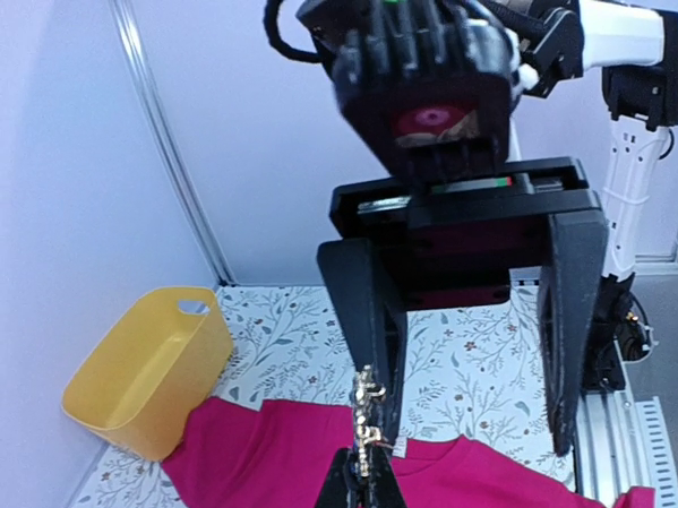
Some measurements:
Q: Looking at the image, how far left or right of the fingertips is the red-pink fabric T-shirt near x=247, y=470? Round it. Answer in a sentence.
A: Laterally, the red-pink fabric T-shirt near x=247, y=470 lies away from the gripper tips by 15 cm to the left.
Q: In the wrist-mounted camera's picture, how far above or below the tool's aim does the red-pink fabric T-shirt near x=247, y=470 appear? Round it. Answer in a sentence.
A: For the arm to point straight at the red-pink fabric T-shirt near x=247, y=470, its up/down shift in the gripper's own frame is 36 cm down.
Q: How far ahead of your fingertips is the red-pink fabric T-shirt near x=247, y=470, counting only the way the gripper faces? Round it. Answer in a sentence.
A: The approach-axis offset between the TCP and the red-pink fabric T-shirt near x=247, y=470 is 23 cm.
